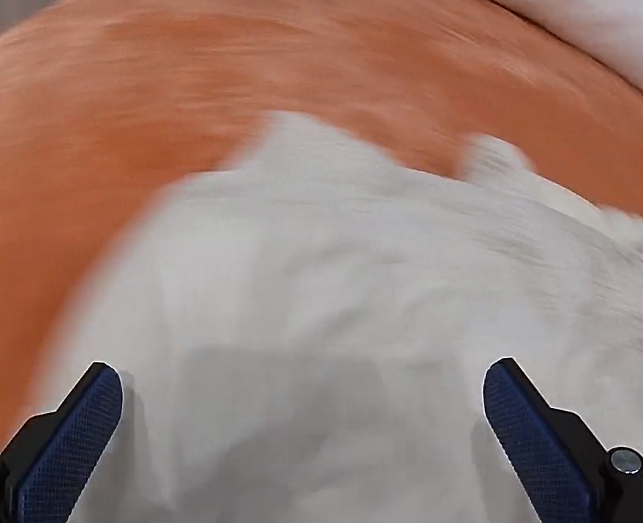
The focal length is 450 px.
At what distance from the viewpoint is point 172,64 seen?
14.03 inches

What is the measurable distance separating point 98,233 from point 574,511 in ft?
0.820

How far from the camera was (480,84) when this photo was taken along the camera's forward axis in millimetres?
482

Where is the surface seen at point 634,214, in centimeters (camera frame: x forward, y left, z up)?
(40.5, -34.0, 4.7)

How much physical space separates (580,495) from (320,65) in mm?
423

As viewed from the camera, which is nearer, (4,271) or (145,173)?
(4,271)

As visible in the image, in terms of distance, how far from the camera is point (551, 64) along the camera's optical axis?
24.18 inches

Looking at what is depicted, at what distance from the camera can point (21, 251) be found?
0.694 feet

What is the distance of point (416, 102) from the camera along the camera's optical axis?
0.413 m

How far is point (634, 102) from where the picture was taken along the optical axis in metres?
0.646

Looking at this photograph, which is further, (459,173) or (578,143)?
(578,143)

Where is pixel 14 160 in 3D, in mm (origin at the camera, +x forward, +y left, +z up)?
(248, 205, 66)

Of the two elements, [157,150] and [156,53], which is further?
[156,53]

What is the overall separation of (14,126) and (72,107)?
4.8 cm

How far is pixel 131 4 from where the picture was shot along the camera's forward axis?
41.4 cm

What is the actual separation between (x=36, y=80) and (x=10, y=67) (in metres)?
0.046

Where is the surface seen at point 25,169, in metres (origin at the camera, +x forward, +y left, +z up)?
(0.245, 0.192, 0.058)

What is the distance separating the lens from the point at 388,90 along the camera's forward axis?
413 mm

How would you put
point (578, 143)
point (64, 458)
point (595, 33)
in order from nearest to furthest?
point (64, 458) → point (578, 143) → point (595, 33)

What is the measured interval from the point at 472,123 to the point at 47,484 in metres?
0.441

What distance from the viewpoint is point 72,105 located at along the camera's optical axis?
29.3 cm

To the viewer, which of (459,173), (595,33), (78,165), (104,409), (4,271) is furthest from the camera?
(595,33)
